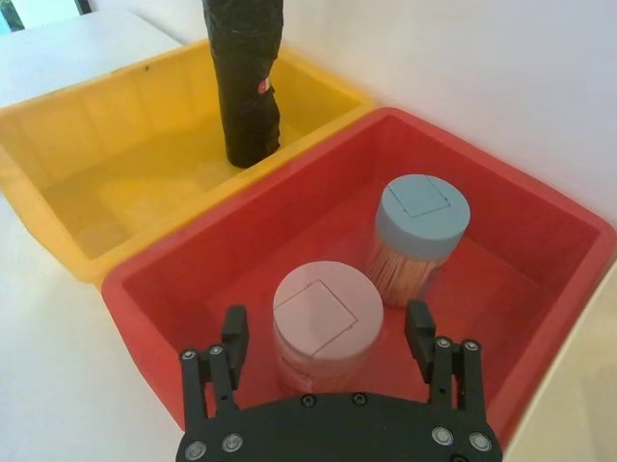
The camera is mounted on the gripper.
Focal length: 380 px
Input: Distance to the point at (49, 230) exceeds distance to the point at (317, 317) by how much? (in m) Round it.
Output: 0.04m farther.
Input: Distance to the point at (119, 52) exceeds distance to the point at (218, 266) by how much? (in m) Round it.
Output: 0.22m farther.
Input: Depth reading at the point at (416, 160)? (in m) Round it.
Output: Roughly 0.29m.
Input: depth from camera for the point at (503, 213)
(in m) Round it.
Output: 0.27m or so.
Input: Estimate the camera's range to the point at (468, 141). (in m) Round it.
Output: 0.28m from the camera.
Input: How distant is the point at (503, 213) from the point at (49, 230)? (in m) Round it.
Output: Around 0.29m.
